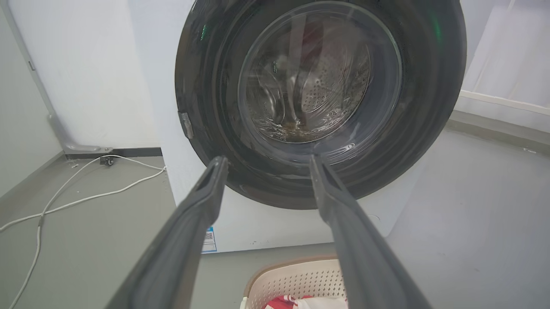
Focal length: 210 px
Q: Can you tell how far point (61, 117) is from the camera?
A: 92.7 cm
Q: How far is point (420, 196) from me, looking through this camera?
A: 86.9 cm
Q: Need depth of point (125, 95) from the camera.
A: 91.5 cm
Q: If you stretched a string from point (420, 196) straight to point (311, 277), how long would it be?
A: 65.1 cm
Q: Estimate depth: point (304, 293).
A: 50.6 cm
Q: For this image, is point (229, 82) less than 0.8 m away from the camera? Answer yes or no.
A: yes
